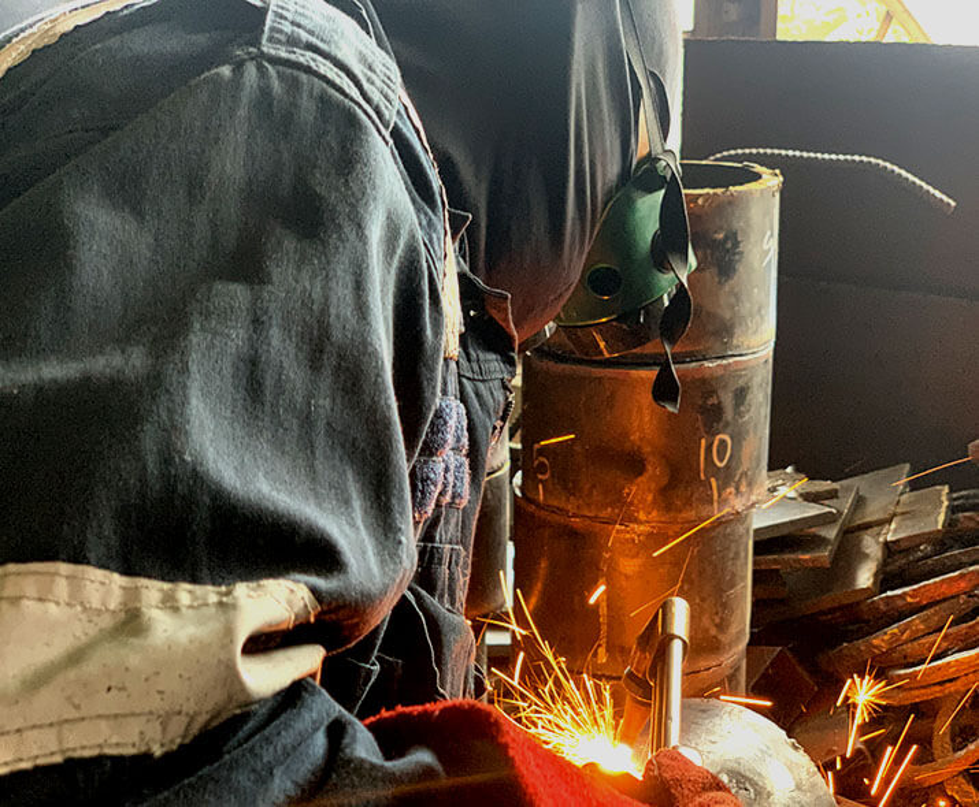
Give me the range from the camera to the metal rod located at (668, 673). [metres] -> About 1.371 m.
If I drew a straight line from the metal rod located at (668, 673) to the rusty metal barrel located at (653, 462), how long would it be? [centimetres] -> About 68.1 cm.
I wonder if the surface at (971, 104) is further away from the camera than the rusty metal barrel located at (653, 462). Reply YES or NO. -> YES.
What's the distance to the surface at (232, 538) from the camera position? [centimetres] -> About 100.5 cm.
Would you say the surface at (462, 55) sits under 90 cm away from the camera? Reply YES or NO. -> NO.
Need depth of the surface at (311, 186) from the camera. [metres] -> About 1.049 m.
